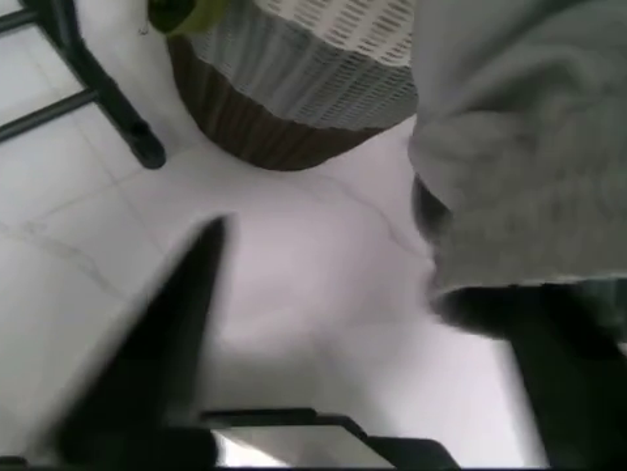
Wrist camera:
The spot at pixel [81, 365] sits 55.5 cm from the camera.
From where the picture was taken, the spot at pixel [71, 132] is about 61.5 cm away.
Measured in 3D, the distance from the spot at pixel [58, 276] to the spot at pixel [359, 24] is 49.5 cm.
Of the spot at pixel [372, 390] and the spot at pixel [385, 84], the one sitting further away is the spot at pixel [372, 390].
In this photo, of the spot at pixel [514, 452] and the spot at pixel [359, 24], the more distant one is the spot at pixel [514, 452].
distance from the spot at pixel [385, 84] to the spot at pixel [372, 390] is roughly 49.0 cm
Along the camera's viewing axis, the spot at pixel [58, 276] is 56.8 cm out.
